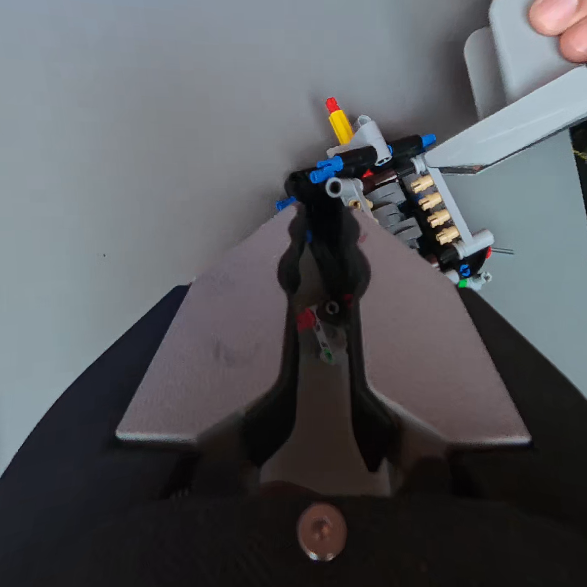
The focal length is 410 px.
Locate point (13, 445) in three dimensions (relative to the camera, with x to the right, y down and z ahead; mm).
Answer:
(-84, 45, 139)

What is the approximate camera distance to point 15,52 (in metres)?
0.154

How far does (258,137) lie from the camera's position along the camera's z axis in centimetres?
17.9

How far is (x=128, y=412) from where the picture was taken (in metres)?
0.073

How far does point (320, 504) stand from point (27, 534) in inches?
1.51

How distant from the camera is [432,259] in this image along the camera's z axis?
0.160m

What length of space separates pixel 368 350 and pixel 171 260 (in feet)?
0.340

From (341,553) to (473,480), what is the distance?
0.073 ft

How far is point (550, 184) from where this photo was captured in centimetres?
23.2

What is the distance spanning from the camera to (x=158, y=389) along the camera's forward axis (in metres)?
0.076

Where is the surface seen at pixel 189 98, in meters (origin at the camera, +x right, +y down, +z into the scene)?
(-0.044, -0.086, 0.172)

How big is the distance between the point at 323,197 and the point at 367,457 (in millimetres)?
101

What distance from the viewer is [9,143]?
0.491 feet

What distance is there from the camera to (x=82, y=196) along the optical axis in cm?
15.4

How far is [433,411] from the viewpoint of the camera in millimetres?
69

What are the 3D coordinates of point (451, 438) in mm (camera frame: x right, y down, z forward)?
(25, 22, 65)
